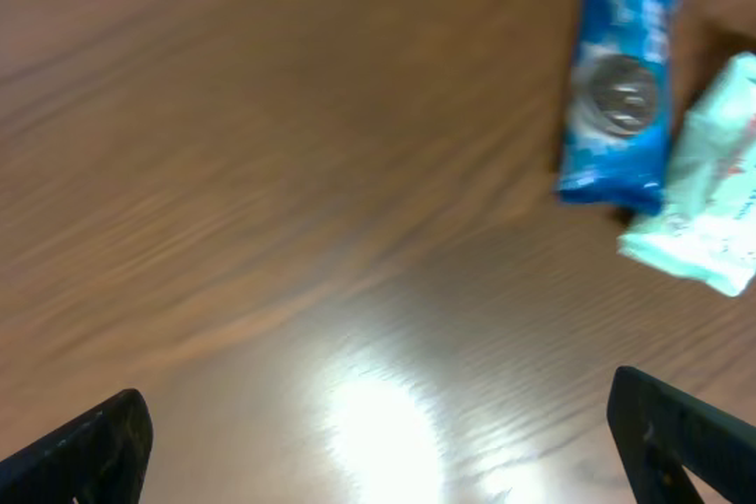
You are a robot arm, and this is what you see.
the blue packet near 619,109 up/down from approach axis (gripper frame) ... Up by 3.9 centimetres
the blue packet near 619,109 sideways correction ... Right by 13.7 centimetres
the green packet near 744,158 horizontal side vs hand ... Right
the green packet near 744,158 depth along approach from fingertips ... 17.1 centimetres
fingers-to-green packet near 744,158 vertical offset, tool frame ... Up by 1.5 centimetres
the blue packet near 619,109 distance along gripper axis ... 18.4 centimetres
